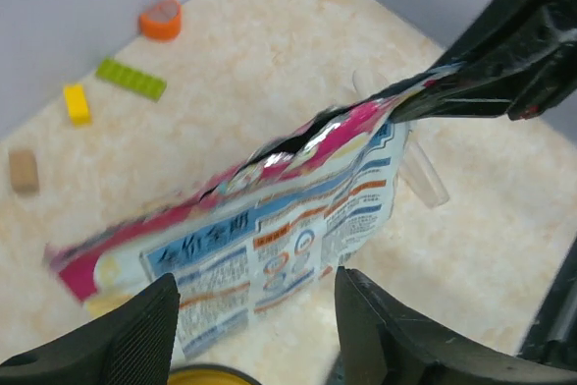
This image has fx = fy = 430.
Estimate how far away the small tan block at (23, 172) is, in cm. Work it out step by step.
Real span ~ 5.6 cm
Opposite edges: (22, 149), (25, 193)
Span in pixels = sqrt((25 - 22)**2 + (193 - 149)**2) = 44 px
Depth = focal length * real span / span in pixels = 430 * 5.6 / 44 = 54.7 cm
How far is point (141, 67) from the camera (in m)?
0.625
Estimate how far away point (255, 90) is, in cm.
64.1
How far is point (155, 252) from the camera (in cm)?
25.5
